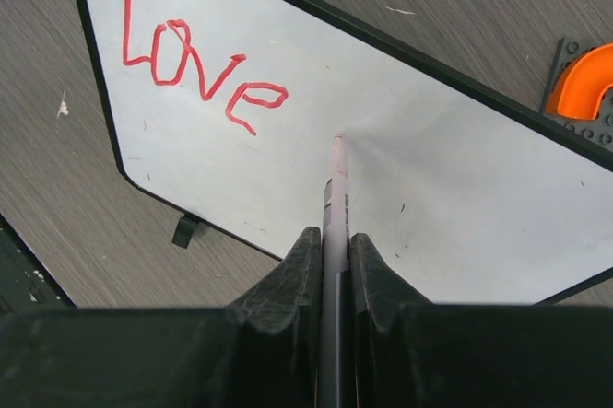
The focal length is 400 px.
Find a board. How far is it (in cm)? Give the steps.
Location: (506, 215)
Endpoints: (83, 19), (592, 283)
Size in the image = √((592 − 83)² + (283 − 19)²) = 573 px
True size ≈ 30.3 cm
Depth = focal length × true size ÷ size in the image = 400 × 30.3 ÷ 573 = 21.2 cm
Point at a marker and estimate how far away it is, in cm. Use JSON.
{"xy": [335, 360], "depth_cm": 9.1}
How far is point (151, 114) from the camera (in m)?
0.232
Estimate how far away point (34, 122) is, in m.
0.333
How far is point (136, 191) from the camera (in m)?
0.338
